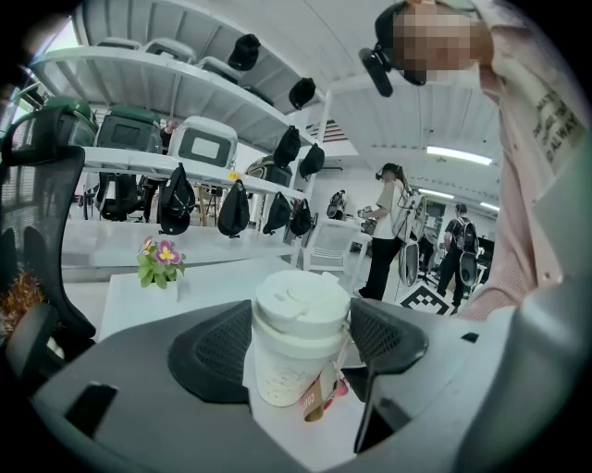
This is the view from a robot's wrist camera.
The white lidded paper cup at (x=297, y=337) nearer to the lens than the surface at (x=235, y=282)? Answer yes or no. Yes
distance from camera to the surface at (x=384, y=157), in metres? Roughly 3.065 metres
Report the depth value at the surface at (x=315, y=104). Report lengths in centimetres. Roughly 94.3 centimetres
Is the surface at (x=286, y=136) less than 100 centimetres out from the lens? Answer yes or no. Yes
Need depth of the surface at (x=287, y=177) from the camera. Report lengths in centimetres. Roughly 109.1 centimetres
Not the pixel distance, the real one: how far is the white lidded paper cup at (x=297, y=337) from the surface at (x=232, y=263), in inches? Roughly 20.4 inches
